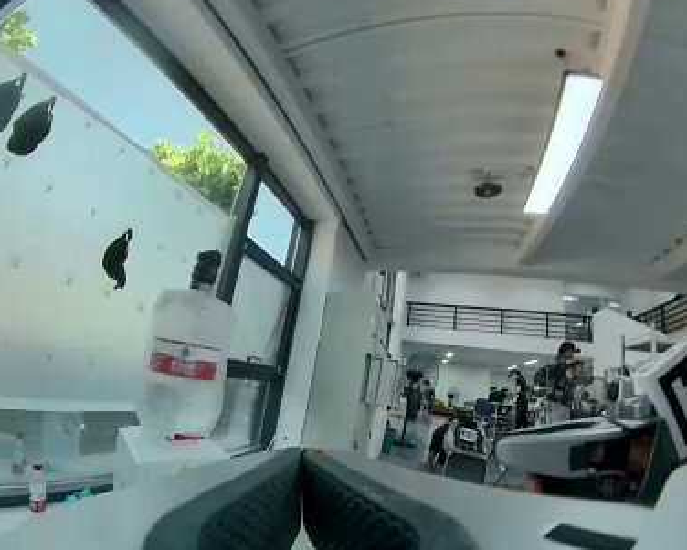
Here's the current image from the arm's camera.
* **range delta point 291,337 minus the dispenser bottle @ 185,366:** 169 cm
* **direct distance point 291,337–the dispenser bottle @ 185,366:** 171 cm
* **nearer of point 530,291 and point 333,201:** point 333,201
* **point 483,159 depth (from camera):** 211 cm
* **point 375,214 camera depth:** 311 cm
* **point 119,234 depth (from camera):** 100 cm
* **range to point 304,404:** 207 cm
